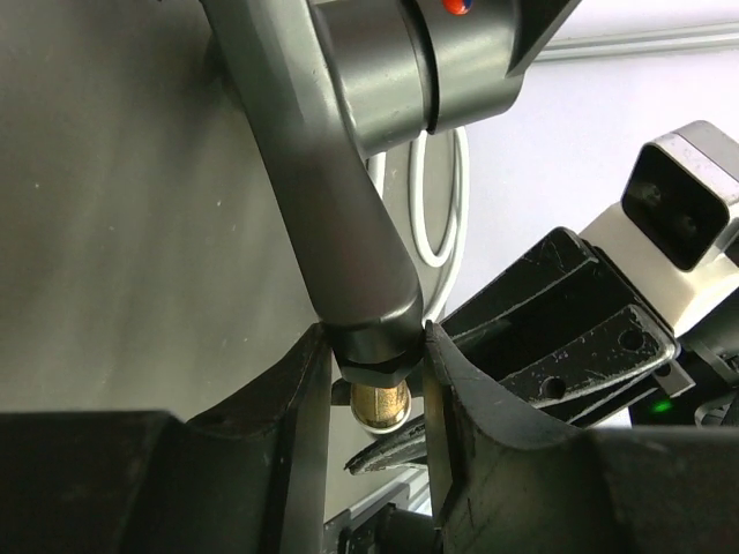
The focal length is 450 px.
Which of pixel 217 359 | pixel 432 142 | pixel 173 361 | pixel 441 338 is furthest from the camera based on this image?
pixel 432 142

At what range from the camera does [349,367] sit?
13.7 cm

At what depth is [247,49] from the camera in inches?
4.56

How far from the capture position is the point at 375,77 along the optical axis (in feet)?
0.454

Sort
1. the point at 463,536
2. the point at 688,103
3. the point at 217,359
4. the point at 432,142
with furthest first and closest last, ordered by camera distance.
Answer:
1. the point at 688,103
2. the point at 432,142
3. the point at 217,359
4. the point at 463,536

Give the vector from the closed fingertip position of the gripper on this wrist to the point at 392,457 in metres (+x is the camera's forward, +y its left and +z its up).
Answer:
(0.032, -0.006, -0.053)

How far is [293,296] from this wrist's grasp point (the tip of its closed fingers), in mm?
145

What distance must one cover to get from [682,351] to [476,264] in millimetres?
566

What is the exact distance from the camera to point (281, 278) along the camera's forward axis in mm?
269

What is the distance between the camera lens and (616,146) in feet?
2.470

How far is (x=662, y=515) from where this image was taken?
1.19 inches

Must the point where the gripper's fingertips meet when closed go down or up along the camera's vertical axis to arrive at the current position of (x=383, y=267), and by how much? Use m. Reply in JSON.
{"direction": "up", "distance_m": 0.022}

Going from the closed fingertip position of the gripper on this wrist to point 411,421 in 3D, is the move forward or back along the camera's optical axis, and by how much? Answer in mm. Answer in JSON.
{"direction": "forward", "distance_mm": 23}

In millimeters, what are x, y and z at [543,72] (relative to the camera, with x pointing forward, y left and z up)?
(827, -310, 380)

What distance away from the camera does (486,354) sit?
8.00 inches

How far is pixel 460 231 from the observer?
0.694m

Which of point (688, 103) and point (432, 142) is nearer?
point (432, 142)

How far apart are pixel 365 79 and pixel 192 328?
0.133 meters

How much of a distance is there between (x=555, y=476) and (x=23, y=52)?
171 mm

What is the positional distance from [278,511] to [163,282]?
0.140 meters

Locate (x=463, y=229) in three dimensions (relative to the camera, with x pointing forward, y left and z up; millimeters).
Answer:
(697, -136, 75)

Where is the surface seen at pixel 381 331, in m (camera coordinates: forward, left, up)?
(0.123, -0.002, -0.015)

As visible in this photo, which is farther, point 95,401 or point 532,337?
point 532,337

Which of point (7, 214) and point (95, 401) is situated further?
point (95, 401)

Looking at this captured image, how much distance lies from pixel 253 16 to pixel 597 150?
78.2 cm

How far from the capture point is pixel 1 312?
0.424 feet

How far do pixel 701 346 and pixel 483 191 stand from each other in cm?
62.5
